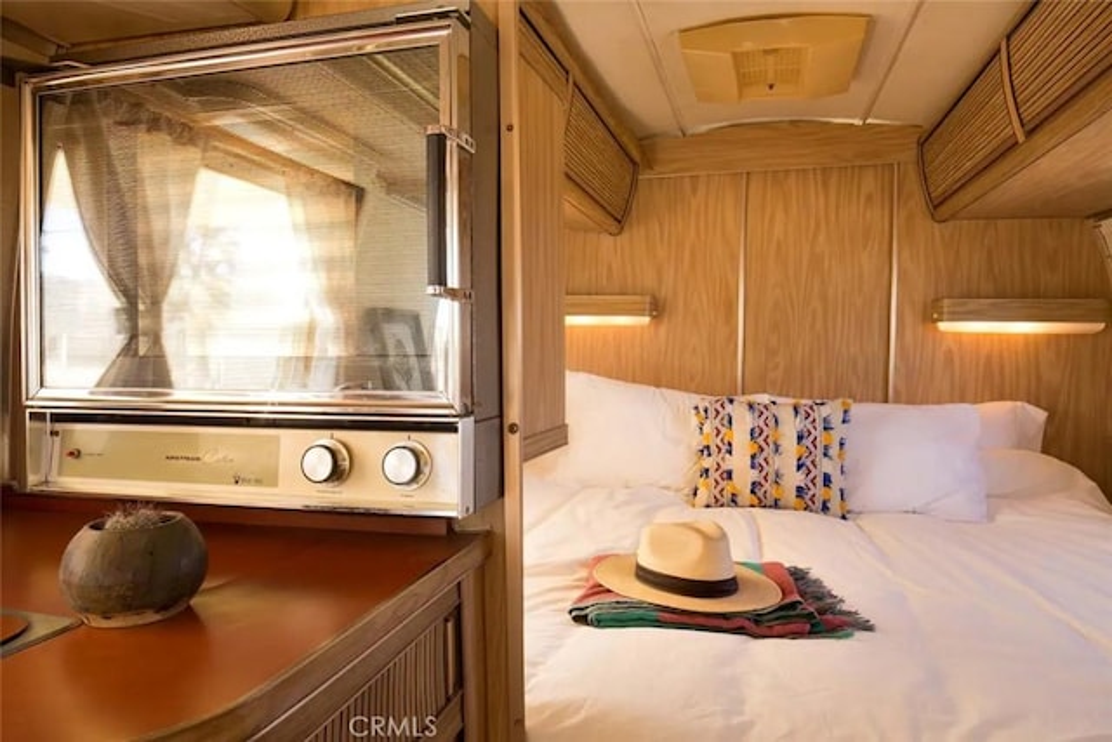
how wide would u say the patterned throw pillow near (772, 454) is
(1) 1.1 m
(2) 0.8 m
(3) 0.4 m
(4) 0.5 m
3
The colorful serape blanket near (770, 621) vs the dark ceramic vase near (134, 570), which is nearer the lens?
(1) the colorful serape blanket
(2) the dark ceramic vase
2
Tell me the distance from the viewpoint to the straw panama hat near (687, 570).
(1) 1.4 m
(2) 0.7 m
1
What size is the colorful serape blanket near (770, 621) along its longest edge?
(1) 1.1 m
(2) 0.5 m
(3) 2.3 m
2
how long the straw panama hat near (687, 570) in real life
0.3 m
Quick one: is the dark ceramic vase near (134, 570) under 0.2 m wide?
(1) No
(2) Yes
2
